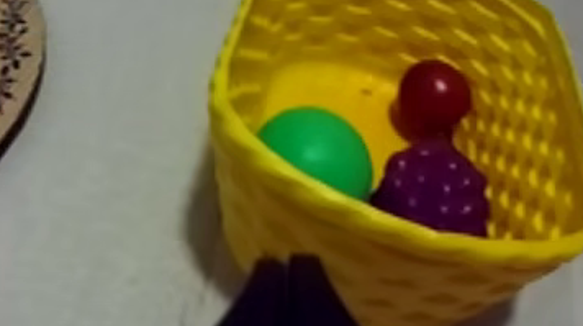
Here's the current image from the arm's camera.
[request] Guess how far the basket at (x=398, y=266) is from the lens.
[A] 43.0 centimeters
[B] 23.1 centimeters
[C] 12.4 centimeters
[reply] B
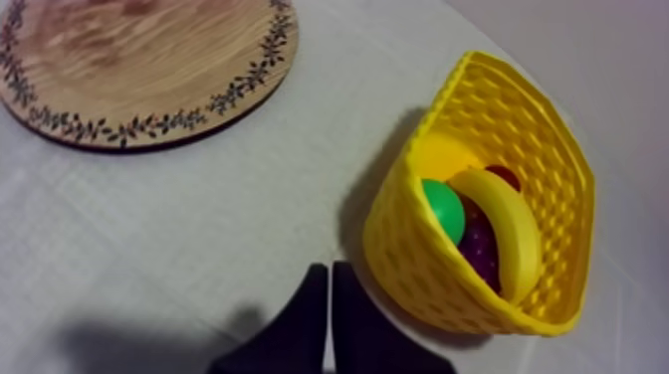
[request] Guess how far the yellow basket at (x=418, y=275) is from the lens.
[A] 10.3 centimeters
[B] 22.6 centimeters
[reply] B
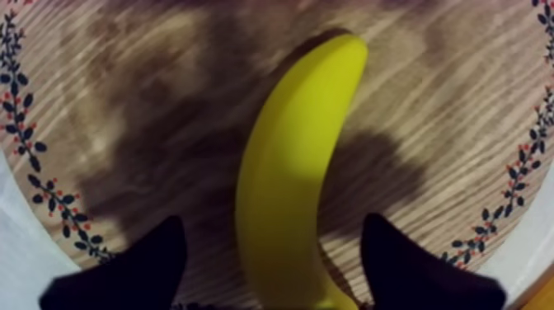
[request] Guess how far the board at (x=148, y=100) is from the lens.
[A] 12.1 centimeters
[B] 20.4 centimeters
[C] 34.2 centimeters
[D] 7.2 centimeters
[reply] A
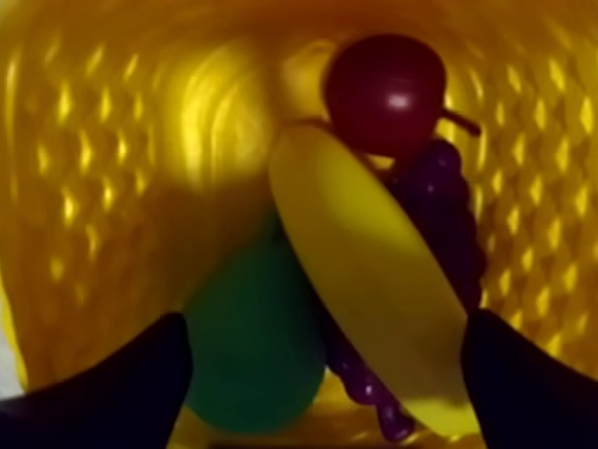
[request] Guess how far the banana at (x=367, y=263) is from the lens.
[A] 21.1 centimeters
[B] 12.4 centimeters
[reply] B
